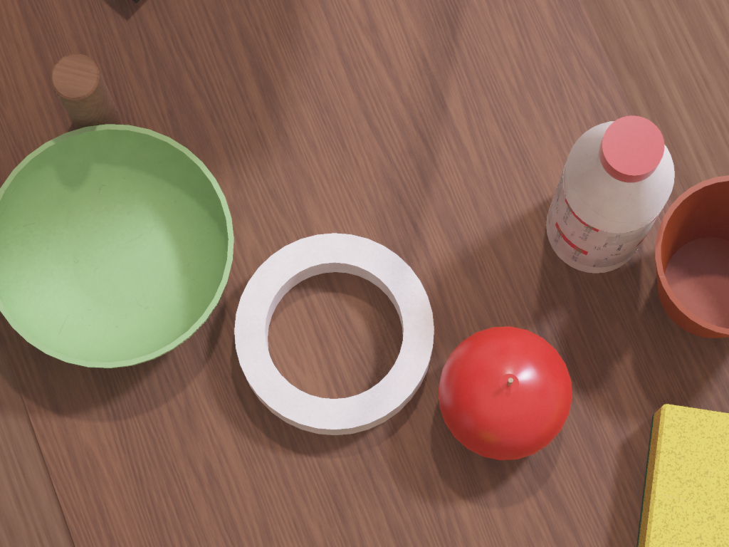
<question>Checking: how far is the bottle at column 609, row 194 from my camera right now?</question>
<answer>87.7 cm</answer>
<question>How far into the scene is the bowl at column 112, row 246, counting from the camera?</question>
<answer>100.2 cm</answer>
<question>Looking at this photo, what's the depth of the surface at column 473, row 235?</question>
<answer>100.5 cm</answer>
